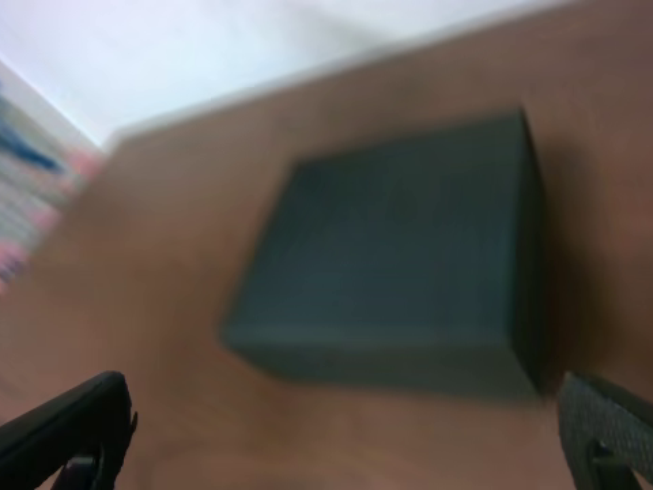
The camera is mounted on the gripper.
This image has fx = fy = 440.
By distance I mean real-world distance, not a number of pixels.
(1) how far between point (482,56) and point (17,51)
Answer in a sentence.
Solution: It's about 95.8 centimeters.
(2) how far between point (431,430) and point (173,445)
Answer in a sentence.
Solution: It's about 21.7 centimeters.
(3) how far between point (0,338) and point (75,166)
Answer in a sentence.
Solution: It's about 53.4 centimeters.
